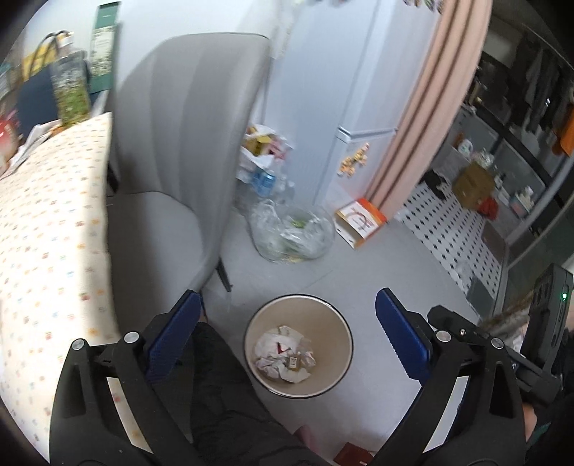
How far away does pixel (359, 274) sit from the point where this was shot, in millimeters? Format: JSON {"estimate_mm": 1065}
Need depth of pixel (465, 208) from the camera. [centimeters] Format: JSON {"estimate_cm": 181.5}
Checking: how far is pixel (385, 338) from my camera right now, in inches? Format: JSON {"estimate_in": 34.1}
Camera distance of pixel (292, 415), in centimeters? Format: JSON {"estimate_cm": 61.3}
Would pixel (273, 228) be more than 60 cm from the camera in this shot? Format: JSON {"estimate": true}
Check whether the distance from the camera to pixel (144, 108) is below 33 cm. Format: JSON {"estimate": false}
